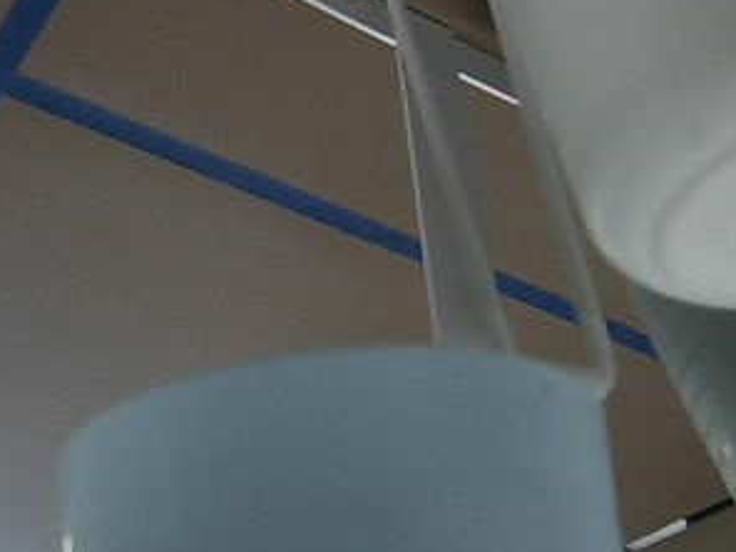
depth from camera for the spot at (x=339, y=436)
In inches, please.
The camera is 4.0in from the spot at (x=339, y=436).
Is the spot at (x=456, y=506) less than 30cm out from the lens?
yes
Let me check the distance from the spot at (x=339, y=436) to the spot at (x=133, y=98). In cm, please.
About 24.2cm, straight-line.
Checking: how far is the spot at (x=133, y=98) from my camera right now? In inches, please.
Its depth is about 12.8in.
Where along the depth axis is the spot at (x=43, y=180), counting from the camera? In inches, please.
13.8in or so.
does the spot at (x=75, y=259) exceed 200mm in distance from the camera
yes
